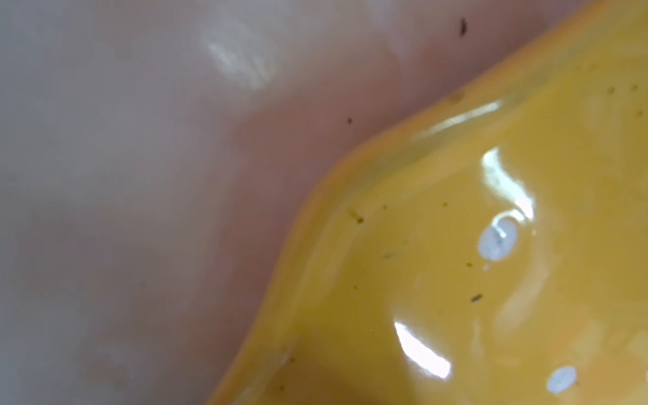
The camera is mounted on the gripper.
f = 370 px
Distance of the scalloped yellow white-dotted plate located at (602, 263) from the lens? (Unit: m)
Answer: 0.085 metres
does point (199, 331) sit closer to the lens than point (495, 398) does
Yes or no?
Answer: yes
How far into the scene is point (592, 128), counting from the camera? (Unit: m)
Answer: 0.070 metres
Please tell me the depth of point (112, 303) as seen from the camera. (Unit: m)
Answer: 0.065 metres
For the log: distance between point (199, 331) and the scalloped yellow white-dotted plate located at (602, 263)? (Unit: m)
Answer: 0.091 metres
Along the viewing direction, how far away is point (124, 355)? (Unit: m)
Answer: 0.069 metres
